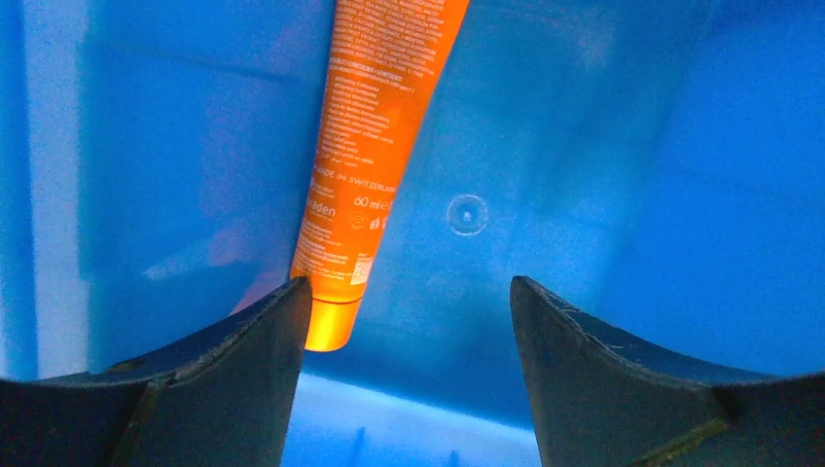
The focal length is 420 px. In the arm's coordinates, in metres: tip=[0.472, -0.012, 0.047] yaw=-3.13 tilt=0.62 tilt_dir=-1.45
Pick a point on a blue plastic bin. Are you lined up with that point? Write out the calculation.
Blue plastic bin: at (614, 177)
Spot straight below the gripper: (417, 262)
Error right in the picture ≈ 0.076 m
Error up in the picture ≈ 0.037 m
Picture right, in the arm's axes = (cos(yaw), sin(yaw)) = (cos(-3.13), sin(-3.13)) = (-1.000, -0.012)
Picture up, in the arm's axes = (-sin(yaw), cos(yaw)) = (0.012, -1.000)
Move = error right × picture right + error up × picture up = 0.076 × (-1.000, -0.012) + 0.037 × (0.012, -1.000) = (-0.076, -0.038) m
New position = tip + move = (0.472, -0.012) + (-0.076, -0.038) = (0.396, -0.050) m
Distance to move = √((-0.076)² + (-0.038)²) = 0.085 m
Lined up (within 0.02 m)? 0.085 ≥ 0.02, so no
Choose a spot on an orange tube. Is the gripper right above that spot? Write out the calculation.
Orange tube: at (393, 34)
Spot straight below the gripper: (417, 262)
Error right in the picture ≈ -0.005 m
Error up in the picture ≈ 0.084 m
Picture right, in the arm's axes = (cos(yaw), sin(yaw)) = (cos(-3.13), sin(-3.13)) = (-1.000, -0.012)
Picture up, in the arm's axes = (-sin(yaw), cos(yaw)) = (0.012, -1.000)
Move = error right × picture right + error up × picture up = -0.005 × (-1.000, -0.012) + 0.084 × (0.012, -1.000) = (0.006, -0.084) m
New position = tip + move = (0.472, -0.012) + (0.006, -0.084) = (0.478, -0.096) m
Distance to move = √(0.006² + (-0.084)²) = 0.084 m
Lined up (within 0.02 m)? 0.084 ≥ 0.02, so no
